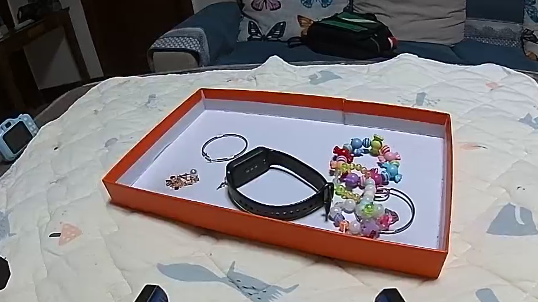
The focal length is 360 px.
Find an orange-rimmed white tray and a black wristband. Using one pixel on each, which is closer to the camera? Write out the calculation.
Orange-rimmed white tray: at (301, 126), depth ~ 39.9 cm
Black wristband: at (258, 161), depth ~ 33.0 cm
Comparison: 33.0 < 39.9
Answer: black wristband
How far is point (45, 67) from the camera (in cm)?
251.8
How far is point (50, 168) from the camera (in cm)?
42.0
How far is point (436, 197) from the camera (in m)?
0.289
